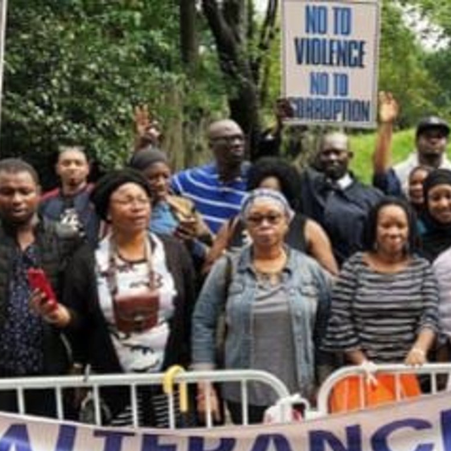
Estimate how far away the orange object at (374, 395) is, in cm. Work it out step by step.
Opposite edges: (329, 396), (419, 383)
Physical size ≈ 38.7 cm
Apparent size = √((419 - 329)² + (396 - 383)²) = 91 px
Focal length ≈ 1180 px
Distance from the camera = focal length × physical size / apparent size = 1180 × 38.7 / 91 = 501.8 cm
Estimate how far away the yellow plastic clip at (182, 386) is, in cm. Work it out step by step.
Opposite edges: (177, 364), (180, 412)
Physical size ≈ 19.7 cm
Apparent size = √((180 - 177)² + (412 - 364)²) = 48 px
Distance from the camera = focal length × physical size / apparent size = 1180 × 19.7 / 48 = 484.3 cm
